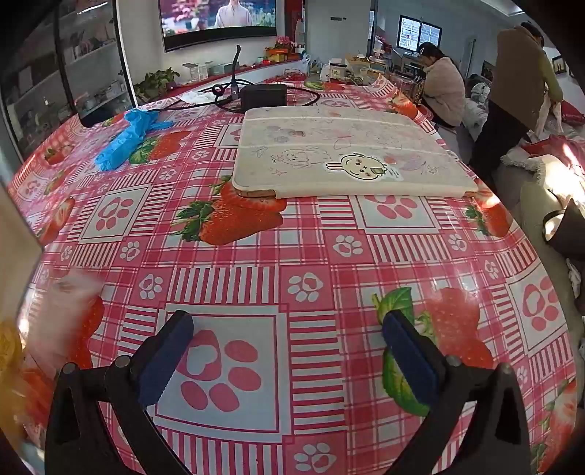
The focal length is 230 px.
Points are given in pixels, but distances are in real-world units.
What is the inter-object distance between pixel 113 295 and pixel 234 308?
8.9 centimetres

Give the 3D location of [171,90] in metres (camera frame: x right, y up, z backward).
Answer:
(-1.040, 1.424, -1.432)

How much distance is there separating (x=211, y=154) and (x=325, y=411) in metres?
0.23

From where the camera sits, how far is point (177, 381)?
9.0cm

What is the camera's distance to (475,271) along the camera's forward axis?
125 mm

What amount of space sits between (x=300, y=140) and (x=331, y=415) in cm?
21.8

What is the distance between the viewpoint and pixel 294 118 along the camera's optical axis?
235mm

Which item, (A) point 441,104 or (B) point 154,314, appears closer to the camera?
(B) point 154,314

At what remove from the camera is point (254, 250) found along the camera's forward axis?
0.14m

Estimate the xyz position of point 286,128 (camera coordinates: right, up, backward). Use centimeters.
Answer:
(-0.1, 13.1, -21.8)

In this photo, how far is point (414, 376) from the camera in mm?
67

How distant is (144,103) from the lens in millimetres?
1229

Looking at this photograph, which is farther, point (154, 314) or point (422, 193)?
point (422, 193)

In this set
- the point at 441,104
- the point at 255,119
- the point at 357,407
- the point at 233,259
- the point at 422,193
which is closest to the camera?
the point at 357,407

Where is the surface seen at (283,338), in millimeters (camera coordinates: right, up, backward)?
(-2, -44, -106)

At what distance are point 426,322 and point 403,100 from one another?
378 millimetres

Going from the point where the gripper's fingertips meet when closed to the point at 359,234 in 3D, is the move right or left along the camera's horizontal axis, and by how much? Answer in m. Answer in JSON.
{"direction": "right", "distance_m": 0.048}

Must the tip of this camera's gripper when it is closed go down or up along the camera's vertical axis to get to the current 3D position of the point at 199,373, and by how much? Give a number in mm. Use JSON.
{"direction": "down", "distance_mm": 27}

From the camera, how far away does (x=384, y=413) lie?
80 mm

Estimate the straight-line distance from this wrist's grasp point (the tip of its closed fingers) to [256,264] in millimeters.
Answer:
32

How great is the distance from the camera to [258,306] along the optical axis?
11.6 centimetres

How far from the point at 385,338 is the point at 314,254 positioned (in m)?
0.06

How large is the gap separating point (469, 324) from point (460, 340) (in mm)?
14

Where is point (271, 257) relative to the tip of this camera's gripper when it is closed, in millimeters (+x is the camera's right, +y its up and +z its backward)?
(-9, 30, -4)

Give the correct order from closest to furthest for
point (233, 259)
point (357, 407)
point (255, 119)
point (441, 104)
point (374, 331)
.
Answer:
point (357, 407), point (374, 331), point (233, 259), point (255, 119), point (441, 104)

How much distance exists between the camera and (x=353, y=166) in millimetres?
174

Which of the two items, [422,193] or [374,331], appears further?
[422,193]
